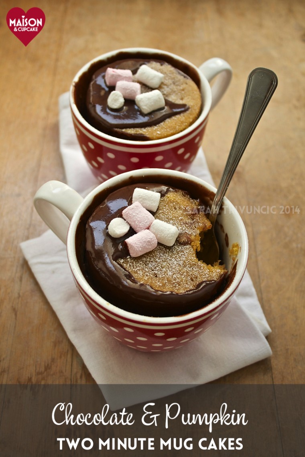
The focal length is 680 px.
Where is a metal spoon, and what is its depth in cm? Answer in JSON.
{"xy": [240, 142], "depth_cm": 34.8}
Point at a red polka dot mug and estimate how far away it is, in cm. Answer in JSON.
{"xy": [114, 316], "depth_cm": 32.2}
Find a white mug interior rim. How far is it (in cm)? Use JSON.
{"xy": [133, 315], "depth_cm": 31.7}
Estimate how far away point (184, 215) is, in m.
0.354
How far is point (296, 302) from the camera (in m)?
0.407
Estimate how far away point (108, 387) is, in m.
0.361
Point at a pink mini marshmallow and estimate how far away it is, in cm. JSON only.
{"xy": [137, 216], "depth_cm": 34.0}
